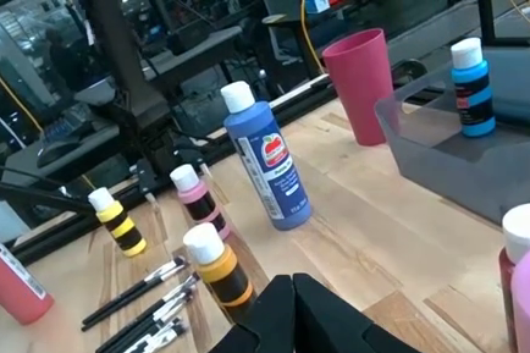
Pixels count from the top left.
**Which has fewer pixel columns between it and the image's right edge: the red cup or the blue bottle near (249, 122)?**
the red cup

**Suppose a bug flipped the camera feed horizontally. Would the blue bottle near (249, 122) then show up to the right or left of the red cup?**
right

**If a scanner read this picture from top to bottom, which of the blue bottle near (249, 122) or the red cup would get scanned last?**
the blue bottle

